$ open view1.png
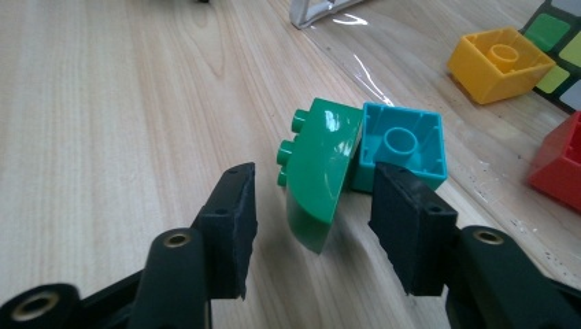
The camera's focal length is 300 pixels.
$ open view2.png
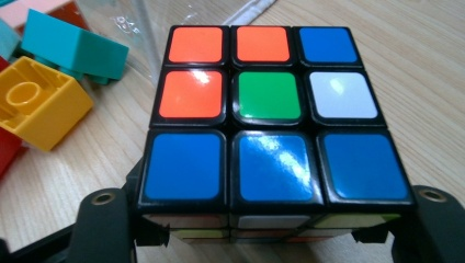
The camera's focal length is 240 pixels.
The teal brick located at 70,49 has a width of 2.2 centimetres.
